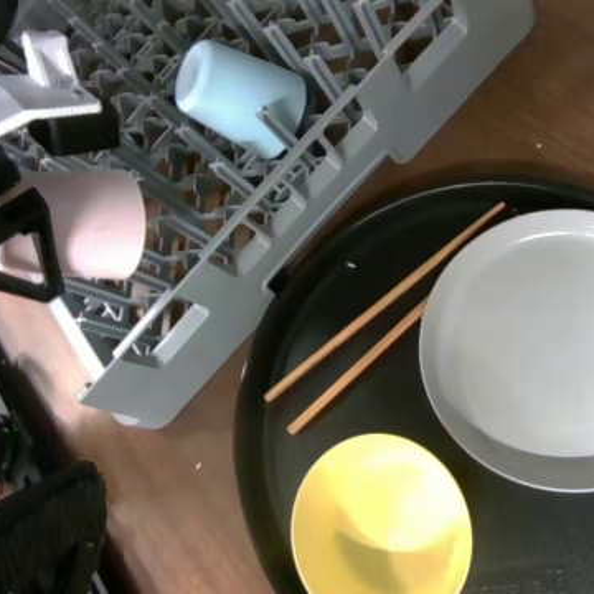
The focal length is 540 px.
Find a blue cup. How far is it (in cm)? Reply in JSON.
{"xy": [238, 91], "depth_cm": 41.0}
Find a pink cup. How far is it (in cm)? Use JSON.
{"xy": [98, 226], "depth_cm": 32.3}
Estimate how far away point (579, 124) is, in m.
0.408
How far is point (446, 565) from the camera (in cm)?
35.2
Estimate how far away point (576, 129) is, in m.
0.409
